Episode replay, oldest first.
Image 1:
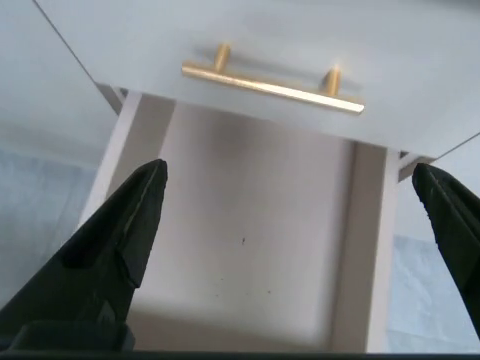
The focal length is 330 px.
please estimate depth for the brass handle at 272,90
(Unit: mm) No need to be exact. 274 mm
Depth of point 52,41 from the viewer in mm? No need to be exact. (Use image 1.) 340 mm
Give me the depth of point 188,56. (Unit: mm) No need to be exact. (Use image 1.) 313 mm
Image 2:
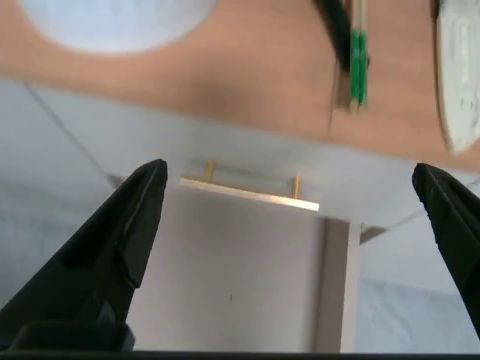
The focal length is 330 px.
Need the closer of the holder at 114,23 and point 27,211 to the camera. the holder at 114,23
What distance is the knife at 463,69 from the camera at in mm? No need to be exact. 263 mm
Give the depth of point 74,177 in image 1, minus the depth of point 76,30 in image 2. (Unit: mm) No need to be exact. 738 mm
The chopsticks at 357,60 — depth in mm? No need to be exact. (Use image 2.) 251 mm
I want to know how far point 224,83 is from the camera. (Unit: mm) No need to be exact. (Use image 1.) 279 mm
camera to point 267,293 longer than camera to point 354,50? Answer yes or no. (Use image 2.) yes
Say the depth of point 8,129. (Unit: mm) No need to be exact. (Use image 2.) 396 mm
